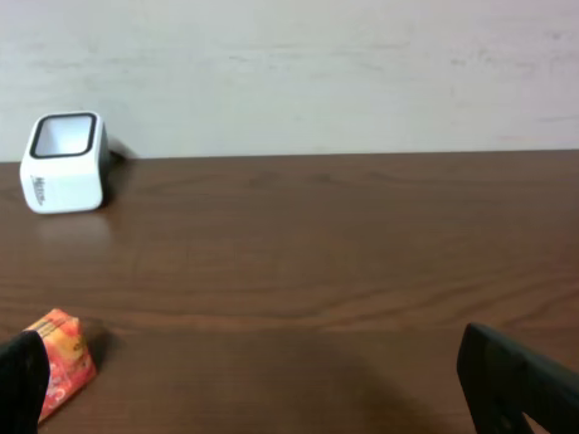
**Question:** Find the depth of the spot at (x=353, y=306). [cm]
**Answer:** 34.2 centimeters

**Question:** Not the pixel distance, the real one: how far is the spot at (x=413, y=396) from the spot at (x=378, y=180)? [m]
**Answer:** 0.313 meters

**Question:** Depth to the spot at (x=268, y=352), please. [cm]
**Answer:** 29.6 centimeters

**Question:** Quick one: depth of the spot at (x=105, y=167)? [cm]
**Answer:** 48.2 centimeters

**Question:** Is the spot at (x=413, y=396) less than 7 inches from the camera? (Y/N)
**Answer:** N

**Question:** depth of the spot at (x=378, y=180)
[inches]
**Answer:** 21.2 inches

